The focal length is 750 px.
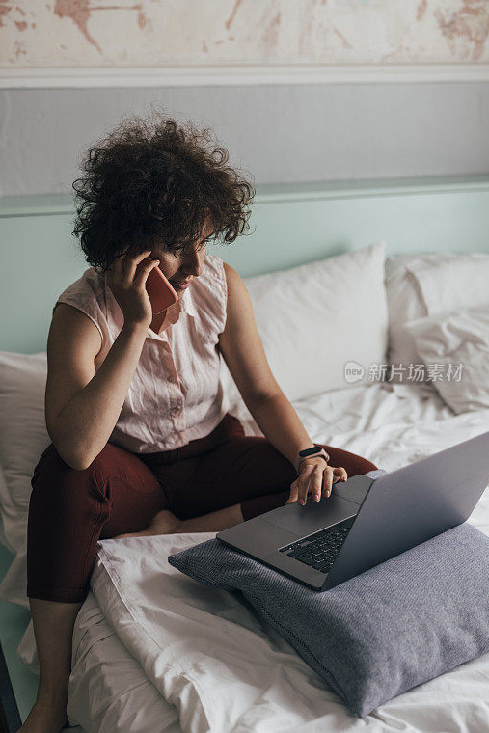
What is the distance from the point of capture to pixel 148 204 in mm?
1207

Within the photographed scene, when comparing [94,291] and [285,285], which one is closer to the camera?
[94,291]

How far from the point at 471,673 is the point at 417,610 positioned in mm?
102

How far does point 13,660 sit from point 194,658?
50 centimetres

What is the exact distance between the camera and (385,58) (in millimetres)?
2209

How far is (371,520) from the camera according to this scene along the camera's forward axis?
938 mm

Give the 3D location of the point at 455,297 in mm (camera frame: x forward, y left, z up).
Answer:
(2146, -599, 196)

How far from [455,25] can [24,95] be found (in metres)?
1.27

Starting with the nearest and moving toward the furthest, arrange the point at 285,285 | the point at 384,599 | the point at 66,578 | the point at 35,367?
the point at 384,599
the point at 66,578
the point at 35,367
the point at 285,285

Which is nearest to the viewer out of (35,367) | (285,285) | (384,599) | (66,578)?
(384,599)

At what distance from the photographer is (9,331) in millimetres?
1887

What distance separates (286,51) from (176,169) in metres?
1.05

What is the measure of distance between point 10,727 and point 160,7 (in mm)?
1686

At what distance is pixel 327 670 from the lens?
0.91m

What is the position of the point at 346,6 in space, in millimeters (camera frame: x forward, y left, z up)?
(2123, -286, 1008)

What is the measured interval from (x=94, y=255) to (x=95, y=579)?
532 mm

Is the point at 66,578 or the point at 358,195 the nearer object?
the point at 66,578

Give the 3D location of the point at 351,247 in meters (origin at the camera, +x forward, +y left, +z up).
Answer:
(2.24, -0.32, 0.35)

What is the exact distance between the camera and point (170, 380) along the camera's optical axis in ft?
4.63

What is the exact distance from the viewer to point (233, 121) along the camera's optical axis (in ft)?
6.90

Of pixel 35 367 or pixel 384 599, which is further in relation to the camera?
pixel 35 367

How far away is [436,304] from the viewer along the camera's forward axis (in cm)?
212

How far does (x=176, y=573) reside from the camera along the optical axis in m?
1.15
